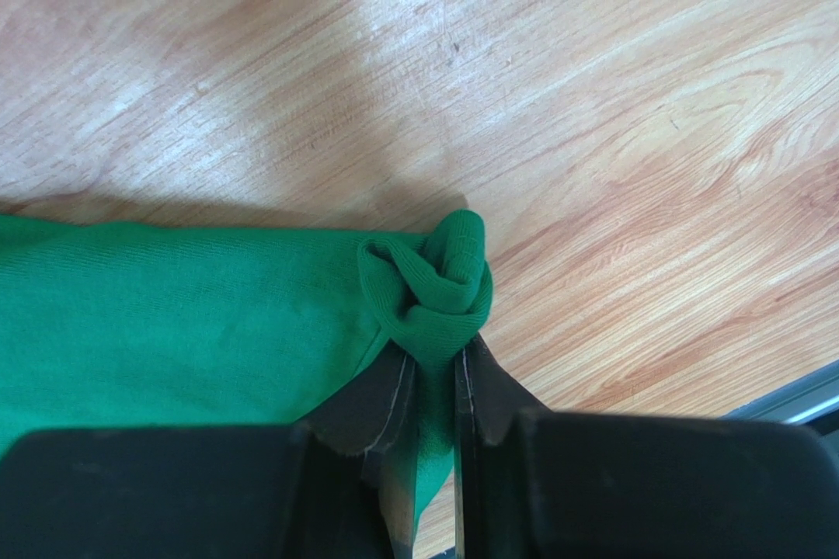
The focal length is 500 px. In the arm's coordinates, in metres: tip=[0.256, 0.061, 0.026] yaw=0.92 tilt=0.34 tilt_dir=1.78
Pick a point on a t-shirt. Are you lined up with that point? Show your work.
T-shirt: pixel (153, 314)
Where the gripper would land: (422, 305)
Offset right in the image ≈ -0.077 m
Offset up in the image ≈ 0.013 m
Image right, in the arm's axes = (cos(yaw), sin(yaw)) = (cos(0.92), sin(0.92)) = (0.606, 0.796)
Image up, in the arm's axes = (-sin(yaw), cos(yaw)) = (-0.796, 0.606)
Move = offset right × image right + offset up × image up = -0.077 × (0.606, 0.796) + 0.013 × (-0.796, 0.606) = (-0.057, -0.053) m
Target = tip + move = (0.256, 0.061) + (-0.057, -0.053) = (0.199, 0.008) m
Length of the move = √((-0.057)² + (-0.053)²) = 0.078 m
Lined up (within 0.02 m)? 0.078 ≥ 0.02, so no
